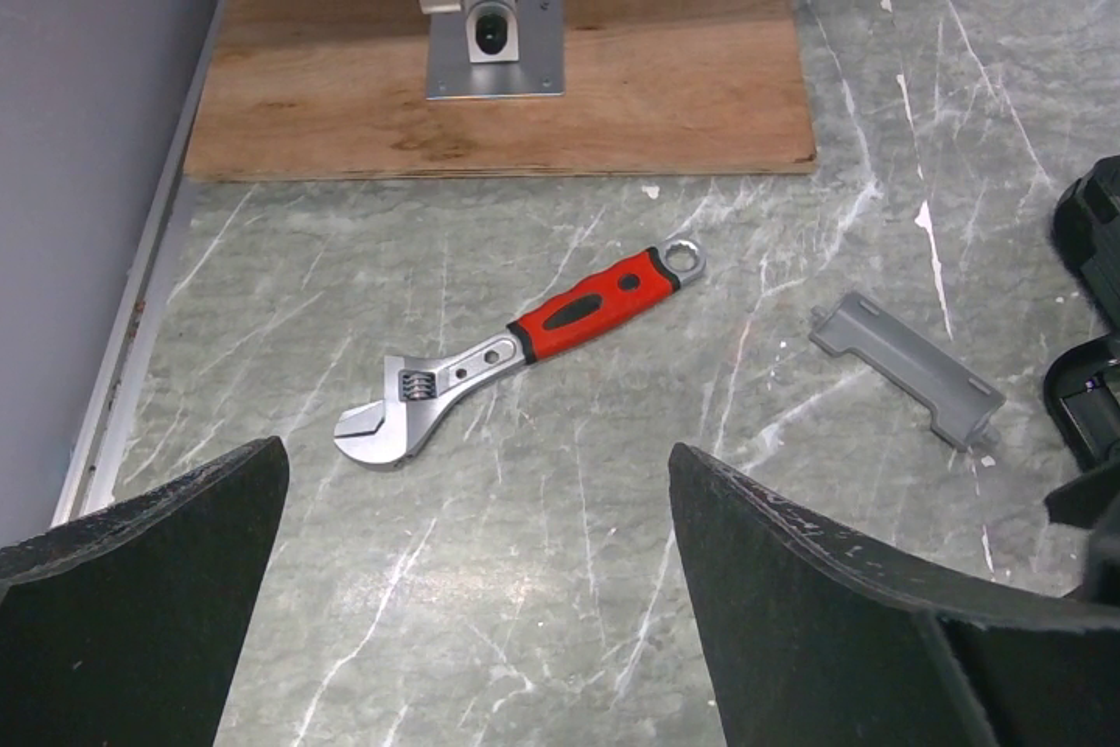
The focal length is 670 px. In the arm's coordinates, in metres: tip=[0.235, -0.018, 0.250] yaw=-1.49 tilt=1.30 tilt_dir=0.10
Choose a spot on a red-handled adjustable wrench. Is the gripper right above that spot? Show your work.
Red-handled adjustable wrench: at (381, 431)
Where the gripper would land: (508, 583)
Offset right in the picture ~ -0.075 m
Offset up in the picture ~ 0.083 m
Picture right, in the arm's axes = (cos(yaw), sin(yaw)) = (cos(-1.49), sin(-1.49)) = (0.081, -0.997)
Picture up, in the arm's axes = (-sin(yaw), cos(yaw)) = (0.997, 0.081)
Move = offset right * picture right + offset up * picture up = -0.075 * (0.081, -0.997) + 0.083 * (0.997, 0.081) = (0.077, 0.081) m
Target = tip + move = (0.235, -0.018) + (0.077, 0.081) = (0.312, 0.063) m
Length of the move = sqrt(0.077**2 + 0.081**2) = 0.112 m
Lined up (within 0.02 m)? 0.112 >= 0.02, so no
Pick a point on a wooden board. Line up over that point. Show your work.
Wooden board: at (685, 100)
Where the gripper would land: (508, 583)
Offset right in the picture ~ 0.122 m
Offset up in the picture ~ 0.325 m
Picture right, in the arm's axes = (cos(yaw), sin(yaw)) = (cos(-1.49), sin(-1.49)) = (0.081, -0.997)
Picture up, in the arm's axes = (-sin(yaw), cos(yaw)) = (0.997, 0.081)
Move = offset right * picture right + offset up * picture up = 0.122 * (0.081, -0.997) + 0.325 * (0.997, 0.081) = (0.334, -0.095) m
Target = tip + move = (0.235, -0.018) + (0.334, -0.095) = (0.569, -0.113) m
Length of the move = sqrt(0.334**2 + (-0.095)**2) = 0.347 m
Already lined up (within 0.02 m)? 0.347 >= 0.02, so no
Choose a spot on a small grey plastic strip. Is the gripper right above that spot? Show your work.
Small grey plastic strip: at (859, 330)
Where the gripper would land: (508, 583)
Offset right in the picture ~ 0.209 m
Offset up in the picture ~ 0.146 m
Picture right, in the arm's axes = (cos(yaw), sin(yaw)) = (cos(-1.49), sin(-1.49)) = (0.081, -0.997)
Picture up, in the arm's axes = (-sin(yaw), cos(yaw)) = (0.997, 0.081)
Move = offset right * picture right + offset up * picture up = 0.209 * (0.081, -0.997) + 0.146 * (0.997, 0.081) = (0.162, -0.197) m
Target = tip + move = (0.235, -0.018) + (0.162, -0.197) = (0.397, -0.215) m
Length of the move = sqrt(0.162**2 + (-0.197)**2) = 0.255 m
Lined up (within 0.02 m)? 0.255 >= 0.02, so no
